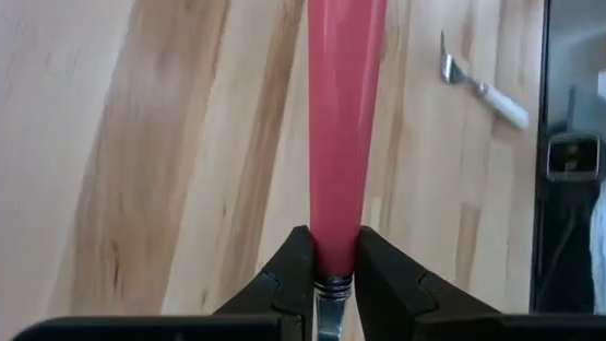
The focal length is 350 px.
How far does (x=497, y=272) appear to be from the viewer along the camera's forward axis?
32.2 cm

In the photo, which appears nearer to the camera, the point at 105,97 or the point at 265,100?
the point at 105,97

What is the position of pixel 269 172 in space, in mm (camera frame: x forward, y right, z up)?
(197, -19, -1)

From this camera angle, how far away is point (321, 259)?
0.096 meters

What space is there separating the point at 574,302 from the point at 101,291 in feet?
1.518

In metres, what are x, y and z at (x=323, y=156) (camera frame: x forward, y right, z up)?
(0.089, 0.005, 0.003)

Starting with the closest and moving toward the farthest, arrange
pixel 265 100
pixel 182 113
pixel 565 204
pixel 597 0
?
pixel 182 113 → pixel 265 100 → pixel 565 204 → pixel 597 0

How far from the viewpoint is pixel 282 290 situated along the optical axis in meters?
0.064

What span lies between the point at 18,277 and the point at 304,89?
6.46 inches

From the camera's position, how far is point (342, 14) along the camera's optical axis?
7.9 centimetres

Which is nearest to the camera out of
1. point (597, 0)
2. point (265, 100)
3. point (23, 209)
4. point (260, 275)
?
point (260, 275)

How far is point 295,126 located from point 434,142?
0.131 m

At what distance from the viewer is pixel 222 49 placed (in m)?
0.188

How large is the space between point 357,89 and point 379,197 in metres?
0.169

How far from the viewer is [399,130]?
0.852 ft

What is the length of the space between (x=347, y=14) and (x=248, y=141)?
0.396ft

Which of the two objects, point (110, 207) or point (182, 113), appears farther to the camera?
point (182, 113)

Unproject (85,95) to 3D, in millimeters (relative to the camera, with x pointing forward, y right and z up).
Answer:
(151, -92, 32)

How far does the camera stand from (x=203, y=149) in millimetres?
177

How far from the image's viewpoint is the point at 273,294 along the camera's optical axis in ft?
0.207

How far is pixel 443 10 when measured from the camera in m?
0.305

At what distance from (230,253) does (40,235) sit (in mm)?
81
